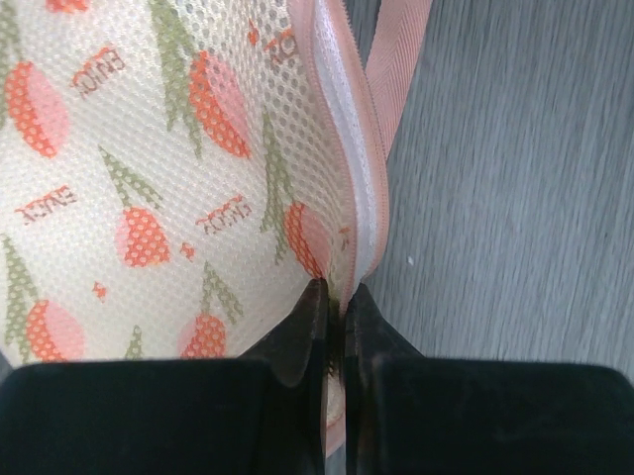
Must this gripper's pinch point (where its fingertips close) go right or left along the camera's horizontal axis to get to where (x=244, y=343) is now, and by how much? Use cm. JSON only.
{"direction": "left", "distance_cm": 3.4}

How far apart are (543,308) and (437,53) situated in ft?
0.370

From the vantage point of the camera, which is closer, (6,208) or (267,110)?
(267,110)

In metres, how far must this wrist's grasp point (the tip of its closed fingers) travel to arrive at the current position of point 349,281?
0.031

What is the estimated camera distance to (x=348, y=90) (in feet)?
0.331

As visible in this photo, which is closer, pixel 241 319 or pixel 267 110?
pixel 267 110

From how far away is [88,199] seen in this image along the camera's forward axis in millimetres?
168

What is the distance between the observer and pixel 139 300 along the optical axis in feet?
0.558

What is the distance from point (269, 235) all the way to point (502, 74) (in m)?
0.110

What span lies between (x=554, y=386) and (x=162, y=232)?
155 mm

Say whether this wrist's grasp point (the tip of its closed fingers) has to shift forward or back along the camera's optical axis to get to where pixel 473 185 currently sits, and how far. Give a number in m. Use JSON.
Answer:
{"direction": "forward", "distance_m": 0.022}

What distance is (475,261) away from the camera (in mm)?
175

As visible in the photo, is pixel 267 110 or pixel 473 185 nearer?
pixel 267 110

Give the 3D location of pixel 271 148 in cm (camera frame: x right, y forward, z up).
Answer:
(-1.5, 14.6, 3.0)

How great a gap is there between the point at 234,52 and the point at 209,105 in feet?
0.066

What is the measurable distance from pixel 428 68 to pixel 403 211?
5.8 centimetres

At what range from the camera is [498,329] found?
0.581 feet

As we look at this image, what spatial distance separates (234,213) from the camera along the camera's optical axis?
6.27 inches

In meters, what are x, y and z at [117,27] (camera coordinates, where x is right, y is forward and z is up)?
(-0.070, 0.155, 0.074)

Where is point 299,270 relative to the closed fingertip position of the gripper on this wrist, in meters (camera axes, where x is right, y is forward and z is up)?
(-0.013, 0.005, 0.007)

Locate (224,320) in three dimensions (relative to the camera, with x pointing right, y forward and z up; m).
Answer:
(-0.035, 0.165, -0.032)

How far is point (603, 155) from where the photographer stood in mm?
161

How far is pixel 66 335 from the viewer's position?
0.176 meters

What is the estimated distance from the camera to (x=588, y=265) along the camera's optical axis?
168 millimetres

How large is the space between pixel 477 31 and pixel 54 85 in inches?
6.33
